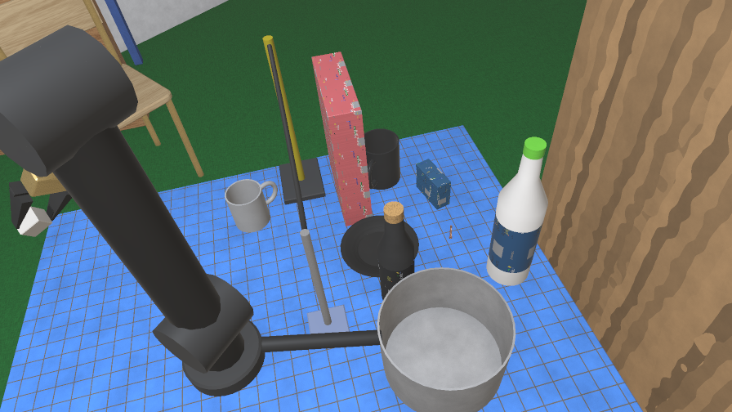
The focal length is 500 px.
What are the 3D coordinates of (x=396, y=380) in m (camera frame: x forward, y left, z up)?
(0.721, -0.045, -0.254)

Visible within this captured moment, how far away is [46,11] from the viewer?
1917 mm

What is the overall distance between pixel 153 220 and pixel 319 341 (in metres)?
0.287

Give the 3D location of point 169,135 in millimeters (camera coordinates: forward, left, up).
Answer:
(2603, 1033, 372)

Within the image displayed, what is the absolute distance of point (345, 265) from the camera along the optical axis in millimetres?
953

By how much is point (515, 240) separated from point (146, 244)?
0.546 meters

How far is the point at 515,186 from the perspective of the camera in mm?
749

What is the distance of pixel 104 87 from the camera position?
1.517 ft

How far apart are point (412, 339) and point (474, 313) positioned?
0.115 meters

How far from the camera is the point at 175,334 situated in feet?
2.246

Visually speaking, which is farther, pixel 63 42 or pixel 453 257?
pixel 453 257

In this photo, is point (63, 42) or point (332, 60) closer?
point (63, 42)

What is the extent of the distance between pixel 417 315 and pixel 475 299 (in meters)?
0.109

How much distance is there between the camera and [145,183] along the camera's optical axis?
1.811 feet

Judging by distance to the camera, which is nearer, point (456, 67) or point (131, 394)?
point (131, 394)

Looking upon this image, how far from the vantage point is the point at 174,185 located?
2.332m

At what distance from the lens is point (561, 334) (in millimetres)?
823
